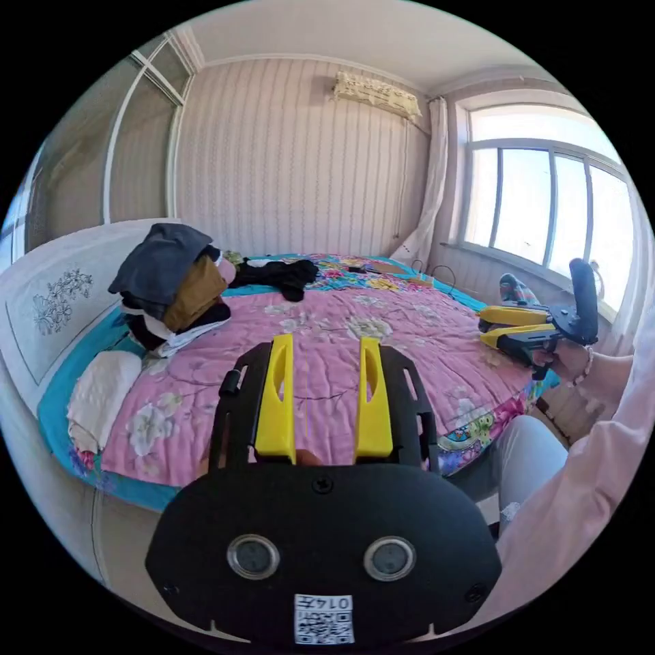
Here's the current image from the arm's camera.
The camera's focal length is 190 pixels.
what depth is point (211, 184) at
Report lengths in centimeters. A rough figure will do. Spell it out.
one hundred fifty-five centimetres
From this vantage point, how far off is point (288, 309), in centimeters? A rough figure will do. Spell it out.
ninety-one centimetres
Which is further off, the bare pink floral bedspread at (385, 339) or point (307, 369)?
the bare pink floral bedspread at (385, 339)
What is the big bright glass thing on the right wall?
A window
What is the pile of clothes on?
The bed
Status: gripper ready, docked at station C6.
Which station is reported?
C6
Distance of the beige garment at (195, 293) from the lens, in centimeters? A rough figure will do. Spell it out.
fifty-two centimetres
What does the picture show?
A fisheye view of a bedroom, with a gripper held over a bed that has a pile of clothes on it and a person sitting at the right.
